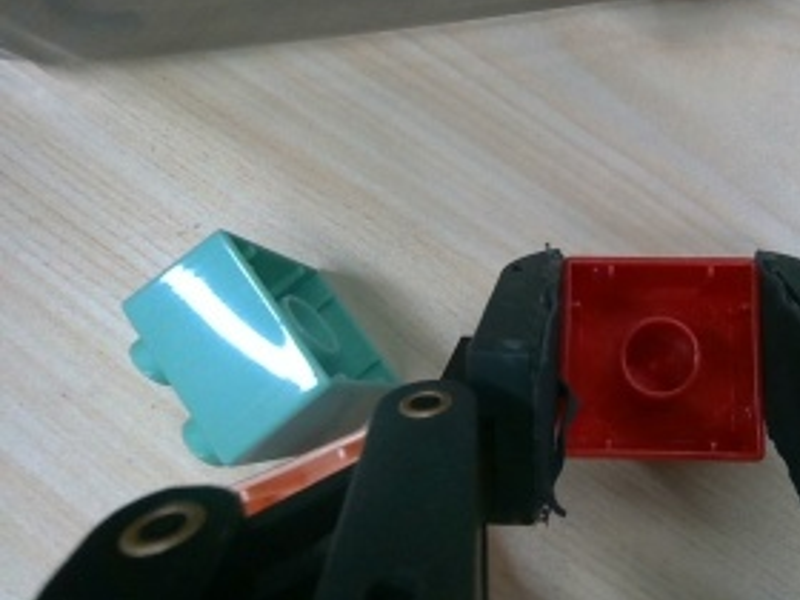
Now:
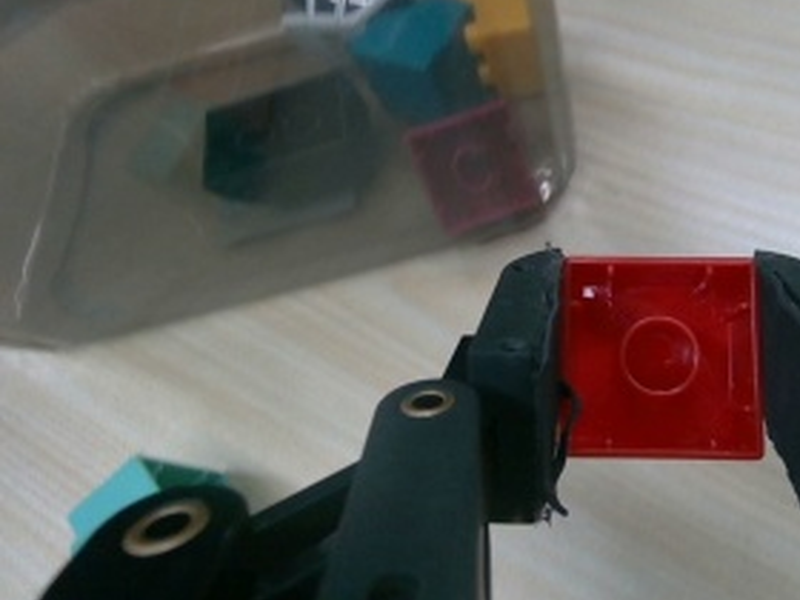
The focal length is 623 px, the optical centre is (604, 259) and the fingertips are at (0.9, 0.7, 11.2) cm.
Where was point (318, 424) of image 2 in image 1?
[453, 220]
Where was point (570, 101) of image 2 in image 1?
out of view
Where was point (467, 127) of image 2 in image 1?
out of view
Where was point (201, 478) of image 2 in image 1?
[296, 273]
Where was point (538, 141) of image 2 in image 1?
out of view
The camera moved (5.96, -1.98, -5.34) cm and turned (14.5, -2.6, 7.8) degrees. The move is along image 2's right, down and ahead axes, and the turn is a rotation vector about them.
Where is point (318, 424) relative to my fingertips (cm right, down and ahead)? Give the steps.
Match in image 1: (453, 220)
Lens distortion: small
With the camera's turn undone = (453, 220) rotated by (-14.5, 2.6, -7.8) degrees = (487, 398)
Disparity in x = 487 - 318 = 169 px
Pixels from centre = 487 - 604 = -117 px
Depth = (focal length * move right - pixels from centre * move ahead) / disparity = (623 * 5.96 - (-117) * (-5.34)) / 169 = (3713.08 - 624.78) / 169 = 3088.3 / 169 = 18.3 cm
Right of the camera = (x - centre x) * depth / focal length = (318 - 604) * 18.3 / 623 = -8.4 cm
Down from the camera = (y - centre y) * depth / focal length = (424 - 259) * 18.3 / 623 = 4.8 cm
From the fingertips = (right, down, depth) - fingertips = (-8.4, 4.8, 18.3) - (0.9, 0.7, 11.2) = (-9.3, 4.1, 7.1) cm
Would closing now pinch that exact spot? no
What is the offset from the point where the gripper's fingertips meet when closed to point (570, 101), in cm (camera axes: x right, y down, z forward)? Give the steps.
Match in image 1: out of view, so can't triangulate
Depth ≈ 22.4 cm
Right of the camera = (x - centre x) * depth / focal length = (570 - 604) * 22.4 / 623 = -1.2 cm
Down from the camera = (y - centre y) * depth / focal length = (101 - 259) * 22.4 / 623 = -5.7 cm
From the fingertips = (right, down, depth) - fingertips = (-1.2, -5.7, 22.4) - (0.9, 0.7, 11.2) = (-2.1, -6.4, 11.2) cm
Would closing now pinch that exact spot? no
